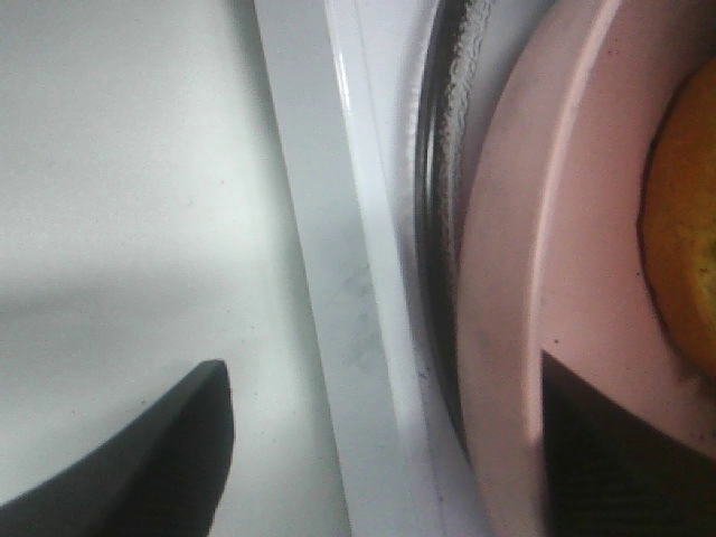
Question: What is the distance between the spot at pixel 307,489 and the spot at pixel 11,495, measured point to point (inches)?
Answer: It comes to 2.9 inches.

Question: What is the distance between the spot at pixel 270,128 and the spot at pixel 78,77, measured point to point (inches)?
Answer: It comes to 1.8 inches.

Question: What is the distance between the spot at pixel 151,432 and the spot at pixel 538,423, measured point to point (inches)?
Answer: It comes to 2.5 inches.

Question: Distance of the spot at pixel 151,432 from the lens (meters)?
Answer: 0.086 meters.

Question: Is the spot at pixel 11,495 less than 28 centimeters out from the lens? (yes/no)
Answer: Yes

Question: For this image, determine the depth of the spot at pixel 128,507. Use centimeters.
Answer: The camera is 6.8 centimeters from the spot at pixel 128,507.

